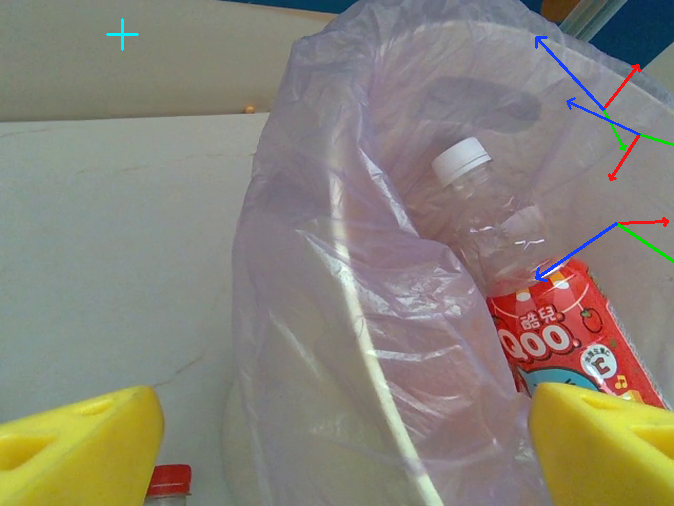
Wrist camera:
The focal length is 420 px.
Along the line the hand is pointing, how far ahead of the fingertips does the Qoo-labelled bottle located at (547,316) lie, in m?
0.11m

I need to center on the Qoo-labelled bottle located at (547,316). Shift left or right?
right

